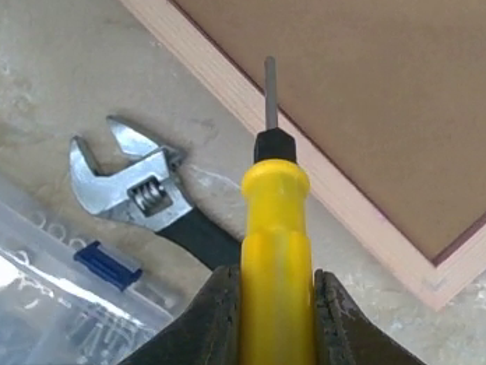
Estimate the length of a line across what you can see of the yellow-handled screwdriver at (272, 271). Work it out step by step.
True span ≈ 1.5 cm
Endpoints: (240, 271), (310, 271)
Apparent span = 310 − 240 = 70 px
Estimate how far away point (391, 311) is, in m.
0.292
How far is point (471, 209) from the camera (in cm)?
27.8
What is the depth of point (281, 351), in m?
0.116
